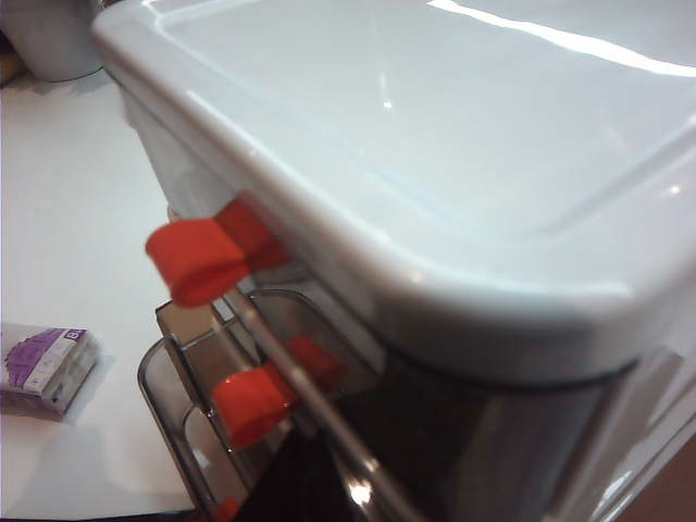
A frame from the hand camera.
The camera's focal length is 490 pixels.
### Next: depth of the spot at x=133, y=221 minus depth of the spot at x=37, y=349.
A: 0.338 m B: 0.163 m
B: 0.163 m

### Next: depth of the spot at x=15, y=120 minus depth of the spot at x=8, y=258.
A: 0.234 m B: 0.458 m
A: 0.234 m

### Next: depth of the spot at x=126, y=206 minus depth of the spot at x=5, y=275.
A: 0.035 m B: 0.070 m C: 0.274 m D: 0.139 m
B: 0.070 m

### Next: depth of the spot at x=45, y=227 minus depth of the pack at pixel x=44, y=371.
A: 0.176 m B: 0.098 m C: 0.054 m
A: 0.176 m

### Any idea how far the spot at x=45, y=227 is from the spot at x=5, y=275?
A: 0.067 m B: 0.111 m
A: 0.067 m

